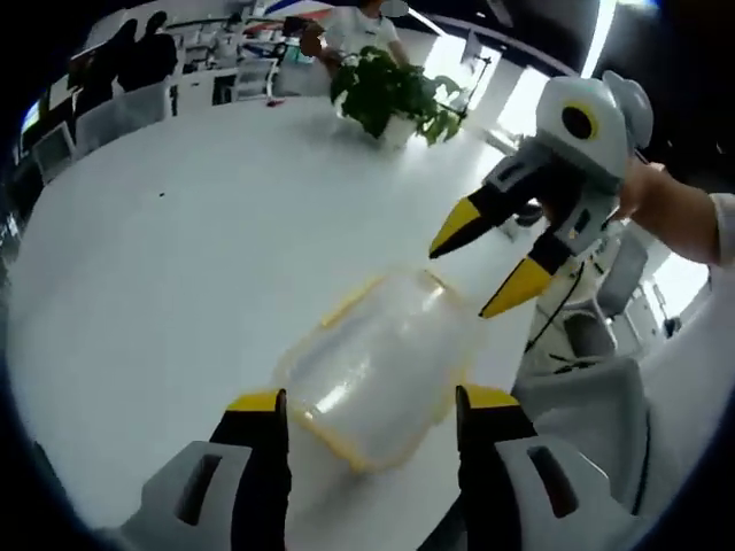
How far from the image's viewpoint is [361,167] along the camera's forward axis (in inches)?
19.61

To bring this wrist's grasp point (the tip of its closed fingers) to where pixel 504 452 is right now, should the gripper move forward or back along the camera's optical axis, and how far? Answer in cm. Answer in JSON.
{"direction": "back", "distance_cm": 7.7}

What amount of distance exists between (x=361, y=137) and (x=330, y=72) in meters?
0.761

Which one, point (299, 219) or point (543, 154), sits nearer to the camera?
point (543, 154)

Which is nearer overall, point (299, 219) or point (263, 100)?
point (299, 219)

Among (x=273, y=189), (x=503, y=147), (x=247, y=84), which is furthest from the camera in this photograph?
(x=503, y=147)

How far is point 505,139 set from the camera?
9.442ft

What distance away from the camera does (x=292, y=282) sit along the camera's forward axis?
0.265 m

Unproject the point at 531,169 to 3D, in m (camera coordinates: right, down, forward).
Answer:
(0.116, -0.078, 0.138)

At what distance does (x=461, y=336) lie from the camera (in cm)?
28.9

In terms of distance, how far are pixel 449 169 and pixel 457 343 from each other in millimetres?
594

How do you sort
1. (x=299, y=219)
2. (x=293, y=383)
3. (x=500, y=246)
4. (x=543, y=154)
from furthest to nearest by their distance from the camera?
(x=500, y=246), (x=299, y=219), (x=293, y=383), (x=543, y=154)

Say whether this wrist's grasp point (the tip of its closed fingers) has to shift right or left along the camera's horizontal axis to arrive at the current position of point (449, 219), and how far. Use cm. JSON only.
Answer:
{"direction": "right", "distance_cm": 5.7}

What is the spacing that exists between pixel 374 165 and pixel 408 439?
52.5cm

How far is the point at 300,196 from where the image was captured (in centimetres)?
36.8

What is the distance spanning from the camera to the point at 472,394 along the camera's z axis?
0.094m

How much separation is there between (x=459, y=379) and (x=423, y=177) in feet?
1.587

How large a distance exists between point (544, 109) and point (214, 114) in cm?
90.0

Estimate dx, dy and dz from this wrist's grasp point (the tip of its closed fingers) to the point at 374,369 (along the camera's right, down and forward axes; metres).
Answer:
(0.004, 0.043, 0.107)

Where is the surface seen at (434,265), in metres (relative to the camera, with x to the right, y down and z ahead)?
(0.092, -0.015, 0.359)

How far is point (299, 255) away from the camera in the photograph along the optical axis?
0.293 m

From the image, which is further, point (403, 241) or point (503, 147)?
point (503, 147)

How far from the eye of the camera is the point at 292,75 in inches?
59.04

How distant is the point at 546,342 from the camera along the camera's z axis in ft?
4.607

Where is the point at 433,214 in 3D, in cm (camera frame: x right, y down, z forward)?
(11.8, -12.1, 45.9)

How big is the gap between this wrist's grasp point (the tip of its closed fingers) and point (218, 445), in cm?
8.7

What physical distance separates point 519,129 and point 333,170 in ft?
16.519
